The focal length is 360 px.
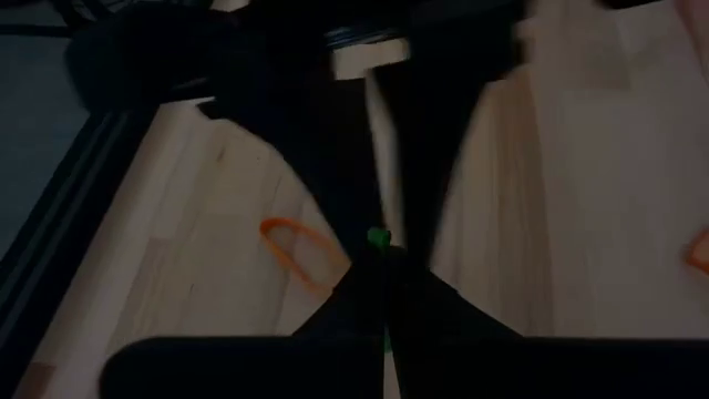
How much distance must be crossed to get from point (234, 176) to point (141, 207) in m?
0.063

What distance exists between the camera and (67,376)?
0.617ft

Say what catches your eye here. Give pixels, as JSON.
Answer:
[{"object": "small green rubber band", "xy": [378, 235]}]

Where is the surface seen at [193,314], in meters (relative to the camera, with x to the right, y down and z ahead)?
(-0.091, 0.062, 0.198)

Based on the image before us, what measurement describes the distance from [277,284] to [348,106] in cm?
12.0

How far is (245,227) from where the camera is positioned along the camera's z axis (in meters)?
0.219

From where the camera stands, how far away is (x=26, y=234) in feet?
0.703

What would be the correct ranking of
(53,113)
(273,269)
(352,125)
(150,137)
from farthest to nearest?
(53,113), (150,137), (273,269), (352,125)

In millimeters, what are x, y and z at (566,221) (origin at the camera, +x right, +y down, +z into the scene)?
(120, 10, 204)

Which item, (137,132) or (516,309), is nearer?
(516,309)

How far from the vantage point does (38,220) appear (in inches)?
8.58

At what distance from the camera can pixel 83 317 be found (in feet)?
0.661

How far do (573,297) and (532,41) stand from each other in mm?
193

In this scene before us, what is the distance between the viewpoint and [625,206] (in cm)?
20.5

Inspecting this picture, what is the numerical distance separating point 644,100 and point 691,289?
0.419 feet

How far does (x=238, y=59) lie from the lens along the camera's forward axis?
0.322 ft

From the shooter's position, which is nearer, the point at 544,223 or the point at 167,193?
the point at 544,223

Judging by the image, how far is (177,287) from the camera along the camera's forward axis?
0.205m
